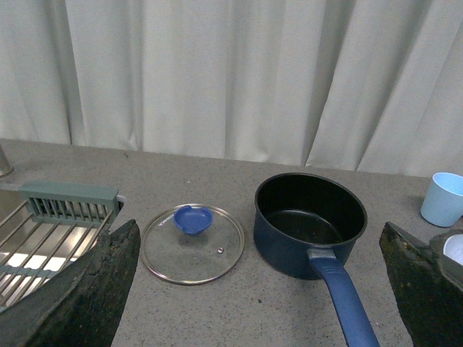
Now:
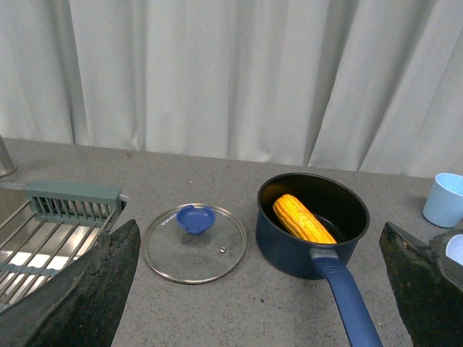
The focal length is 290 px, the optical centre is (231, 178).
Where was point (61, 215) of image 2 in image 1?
[58, 216]
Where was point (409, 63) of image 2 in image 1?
[406, 62]
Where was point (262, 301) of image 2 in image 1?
[259, 301]
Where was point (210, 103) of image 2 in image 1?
[208, 102]
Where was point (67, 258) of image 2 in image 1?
[64, 259]
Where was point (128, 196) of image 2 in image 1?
[125, 197]
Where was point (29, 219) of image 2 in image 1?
[26, 220]
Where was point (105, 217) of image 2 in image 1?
[102, 217]
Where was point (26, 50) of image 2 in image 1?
[22, 51]
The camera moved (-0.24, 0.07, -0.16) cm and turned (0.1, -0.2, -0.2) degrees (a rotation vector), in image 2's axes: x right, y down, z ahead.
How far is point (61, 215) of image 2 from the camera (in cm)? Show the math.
Same point in image 1: (58, 216)
Lens distortion: small
Corrected for the turn = (58, 216) rotated by (-0.1, 0.2, 0.2) degrees = (59, 216)
Disparity in x = 59 - 61 = -2 px, too small to triangulate
Depth: about 60.4 cm
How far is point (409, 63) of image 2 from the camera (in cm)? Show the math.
Same point in image 1: (406, 62)
Lens distortion: small
Corrected for the turn = (406, 62) rotated by (-0.1, 0.2, 0.2) degrees = (408, 63)
Disparity in x = 408 - 409 = -1 px, too small to triangulate
Depth: about 54.7 cm
